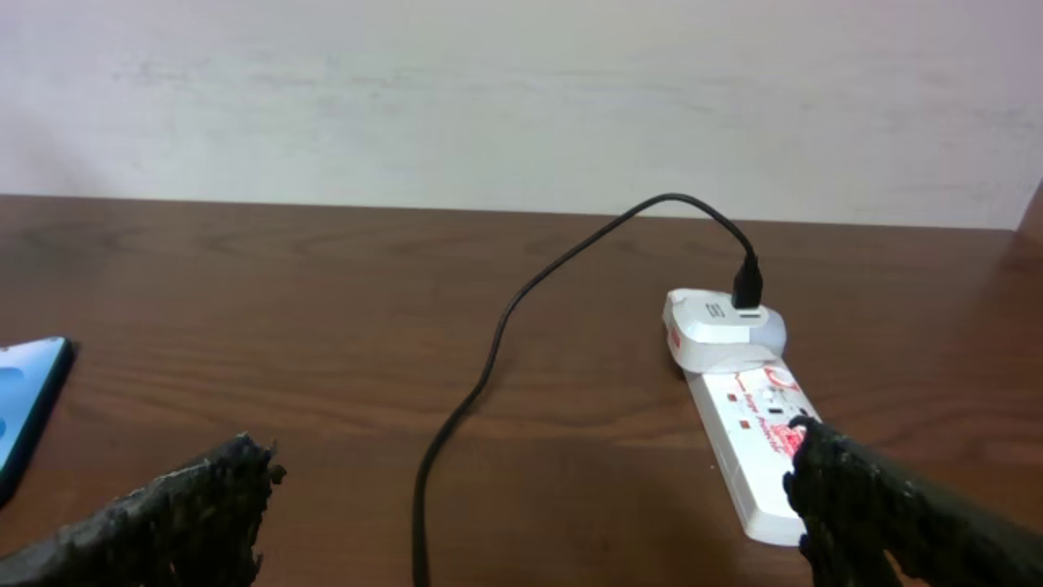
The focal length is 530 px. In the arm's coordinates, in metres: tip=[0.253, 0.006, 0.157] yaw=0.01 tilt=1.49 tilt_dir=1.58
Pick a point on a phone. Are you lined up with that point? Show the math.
Phone: at (35, 361)
Where the gripper would land if it went straight down: below the image
Error right in the image ~ -0.329 m
Error up in the image ~ 0.220 m
Image right, in the arm's axes = (cos(yaw), sin(yaw)) = (cos(0.01), sin(0.01)) = (1.000, 0.010)
Image up, in the arm's axes = (-sin(yaw), cos(yaw)) = (-0.010, 1.000)
Move = error right * image right + error up * image up = -0.329 * (1.000, 0.010) + 0.220 * (-0.010, 1.000) = (-0.331, 0.217) m
New position = tip + move = (0.253, 0.006) + (-0.331, 0.217) = (-0.078, 0.223) m
Distance to move = sqrt((-0.331)**2 + 0.217**2) = 0.396 m
Lined up (within 0.02 m)? 0.396 >= 0.02, so no
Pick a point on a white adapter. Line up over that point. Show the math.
White adapter: at (726, 341)
Where the gripper would land if it went straight down: below the image
Error right in the image ~ 0.129 m
Error up in the image ~ 0.208 m
Image right, in the arm's axes = (cos(yaw), sin(yaw)) = (cos(0.01), sin(0.01)) = (1.000, 0.010)
Image up, in the arm's axes = (-sin(yaw), cos(yaw)) = (-0.010, 1.000)
Move = error right * image right + error up * image up = 0.129 * (1.000, 0.010) + 0.208 * (-0.010, 1.000) = (0.127, 0.209) m
New position = tip + move = (0.253, 0.006) + (0.127, 0.209) = (0.380, 0.215) m
Distance to move = sqrt(0.127**2 + 0.209**2) = 0.245 m
Lined up before the move (within 0.02 m)? 0.245 >= 0.02, so no
